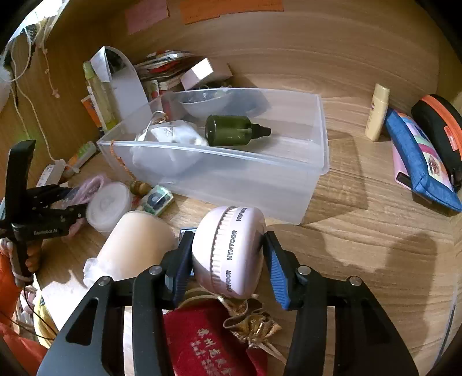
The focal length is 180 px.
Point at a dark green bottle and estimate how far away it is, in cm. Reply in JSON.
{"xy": [234, 130], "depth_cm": 20.6}
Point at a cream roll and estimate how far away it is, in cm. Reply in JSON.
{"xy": [138, 243], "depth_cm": 10.6}
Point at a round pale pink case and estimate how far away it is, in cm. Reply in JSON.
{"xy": [245, 228], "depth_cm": 9.4}
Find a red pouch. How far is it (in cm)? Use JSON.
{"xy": [208, 341], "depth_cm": 7.2}
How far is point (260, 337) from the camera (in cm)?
8.2
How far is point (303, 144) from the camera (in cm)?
23.8
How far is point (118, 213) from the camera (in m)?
0.159
